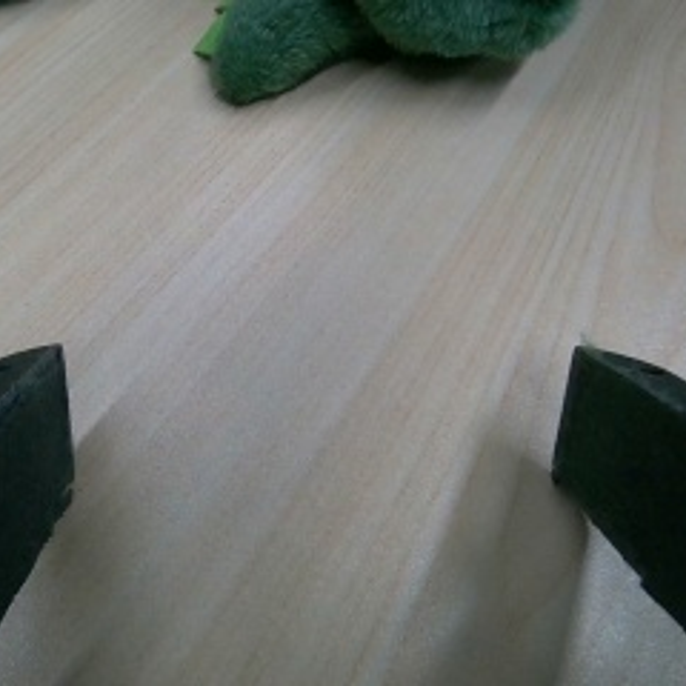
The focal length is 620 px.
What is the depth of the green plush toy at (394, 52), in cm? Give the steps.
Physical size ≈ 7.5 cm
Edges: (198, 52), (527, 52)
Size in pixels = 527 − 198 = 329 px
Distance = focal length × physical size ÷ size in pixels = 620 × 7.5 ÷ 329 = 14.1 cm
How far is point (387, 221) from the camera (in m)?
0.129
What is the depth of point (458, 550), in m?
0.098
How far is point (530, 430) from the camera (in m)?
0.108
